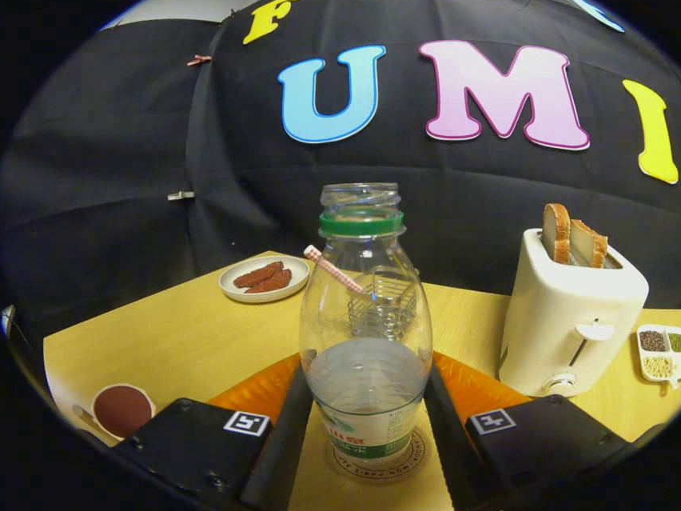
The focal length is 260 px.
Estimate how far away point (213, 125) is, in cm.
79.3
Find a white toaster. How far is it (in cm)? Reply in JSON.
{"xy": [577, 303], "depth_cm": 14.7}
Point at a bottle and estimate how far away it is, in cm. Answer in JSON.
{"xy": [364, 331], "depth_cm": 9.0}
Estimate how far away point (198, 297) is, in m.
0.504
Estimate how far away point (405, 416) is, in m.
0.097
